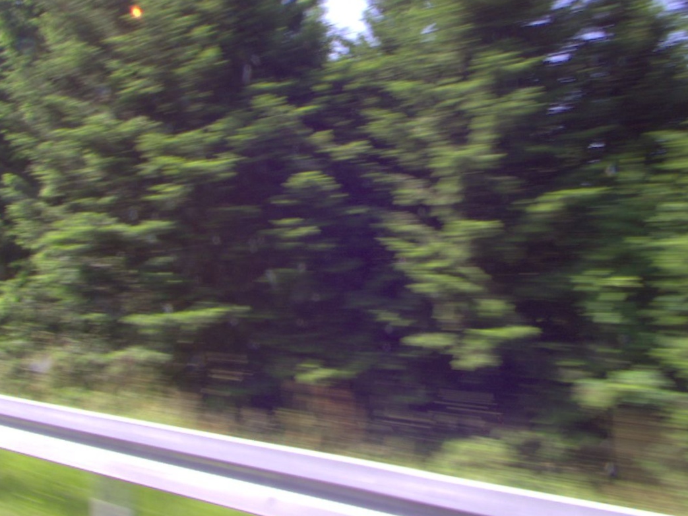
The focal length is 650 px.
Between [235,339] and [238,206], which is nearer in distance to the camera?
[235,339]

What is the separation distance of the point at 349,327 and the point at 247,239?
2.29 metres

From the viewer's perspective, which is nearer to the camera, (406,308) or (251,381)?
(406,308)

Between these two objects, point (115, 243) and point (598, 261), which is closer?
point (598, 261)

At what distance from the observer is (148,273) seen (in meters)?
11.4

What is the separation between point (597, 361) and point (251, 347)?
558 centimetres

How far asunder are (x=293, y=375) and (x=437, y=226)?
3.73m

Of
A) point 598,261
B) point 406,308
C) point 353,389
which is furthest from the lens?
point 353,389

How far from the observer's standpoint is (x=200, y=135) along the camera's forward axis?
41.5 feet

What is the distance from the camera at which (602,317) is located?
354 inches

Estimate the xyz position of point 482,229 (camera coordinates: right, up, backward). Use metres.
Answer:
(1.99, 0.40, -9.23)

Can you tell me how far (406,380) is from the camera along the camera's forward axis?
10.1m

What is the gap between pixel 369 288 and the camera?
10.5m

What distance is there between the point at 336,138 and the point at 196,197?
2.82 meters

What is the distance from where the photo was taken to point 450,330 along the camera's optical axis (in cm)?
981

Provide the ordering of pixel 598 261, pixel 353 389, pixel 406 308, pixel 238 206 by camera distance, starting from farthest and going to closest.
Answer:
pixel 238 206 → pixel 353 389 → pixel 406 308 → pixel 598 261

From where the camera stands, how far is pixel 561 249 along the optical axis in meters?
11.5

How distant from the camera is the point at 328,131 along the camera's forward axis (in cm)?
1163

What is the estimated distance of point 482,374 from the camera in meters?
10.5

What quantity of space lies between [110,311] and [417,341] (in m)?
5.34

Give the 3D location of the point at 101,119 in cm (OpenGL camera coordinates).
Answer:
(-404, 221, -1099)

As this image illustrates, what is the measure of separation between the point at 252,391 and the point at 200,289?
1.81 meters

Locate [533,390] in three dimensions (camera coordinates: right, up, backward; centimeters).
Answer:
(288, -193, -970)
